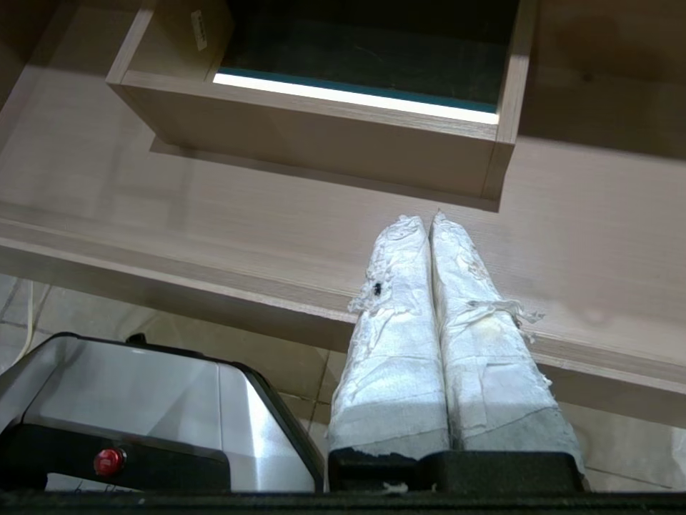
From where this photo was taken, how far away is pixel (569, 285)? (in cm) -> That's 46.6 cm.
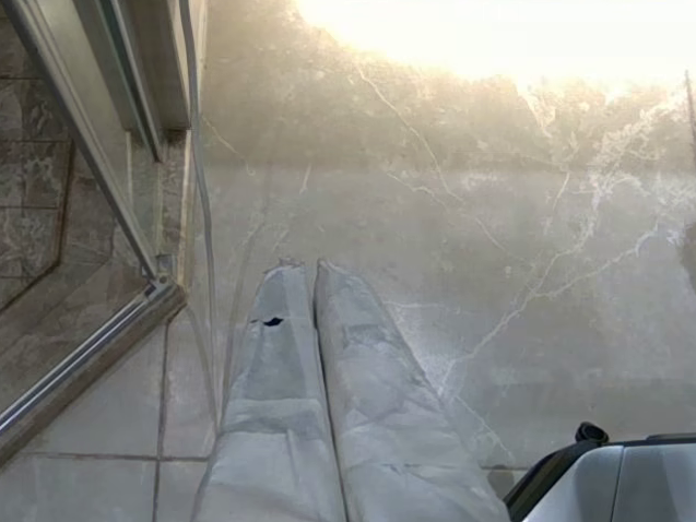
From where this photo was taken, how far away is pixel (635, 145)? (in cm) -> That's 86.8 cm.
